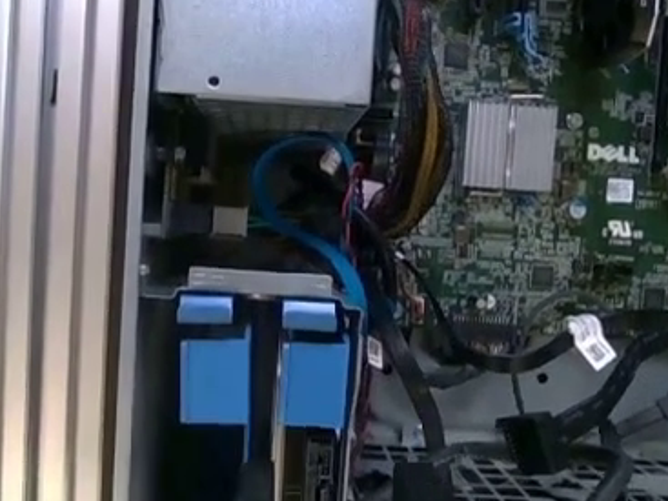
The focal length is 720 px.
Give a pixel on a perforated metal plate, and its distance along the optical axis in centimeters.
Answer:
[548, 487], 32.0 centimeters

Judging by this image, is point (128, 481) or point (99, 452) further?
point (99, 452)

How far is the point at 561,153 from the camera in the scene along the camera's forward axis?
0.364 meters

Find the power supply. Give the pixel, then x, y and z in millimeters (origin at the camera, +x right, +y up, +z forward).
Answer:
(273, 4), at (-18, 70, 207)

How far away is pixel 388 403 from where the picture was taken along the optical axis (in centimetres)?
37.3

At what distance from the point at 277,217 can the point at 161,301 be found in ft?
0.246

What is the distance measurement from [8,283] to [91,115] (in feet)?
0.321

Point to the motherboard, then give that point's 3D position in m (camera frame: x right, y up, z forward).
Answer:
[605, 184], at (0.133, 0.032, 0.366)

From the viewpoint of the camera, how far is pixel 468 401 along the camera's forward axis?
1.233 feet

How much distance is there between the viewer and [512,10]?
0.356 meters

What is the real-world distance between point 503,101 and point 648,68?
0.074m

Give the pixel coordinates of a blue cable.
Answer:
(330, 252)

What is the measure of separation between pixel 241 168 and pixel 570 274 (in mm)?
178

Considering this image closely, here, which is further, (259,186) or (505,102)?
(505,102)

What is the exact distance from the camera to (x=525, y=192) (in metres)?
0.362

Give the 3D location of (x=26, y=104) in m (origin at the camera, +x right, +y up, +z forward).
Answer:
(-0.159, 0.075, 0.361)

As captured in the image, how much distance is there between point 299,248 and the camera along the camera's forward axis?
27.6 cm

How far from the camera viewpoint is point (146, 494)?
0.258 metres

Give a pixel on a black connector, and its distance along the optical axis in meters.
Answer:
[526,445], 0.174 meters

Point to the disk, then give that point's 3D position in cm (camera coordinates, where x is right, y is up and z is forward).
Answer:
(312, 498), at (-0.7, -7.9, 22.8)

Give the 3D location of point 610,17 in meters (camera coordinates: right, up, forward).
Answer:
(0.116, 0.098, 0.313)

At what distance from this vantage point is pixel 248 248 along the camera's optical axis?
0.269m

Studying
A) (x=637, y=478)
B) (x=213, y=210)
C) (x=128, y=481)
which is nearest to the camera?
(x=128, y=481)
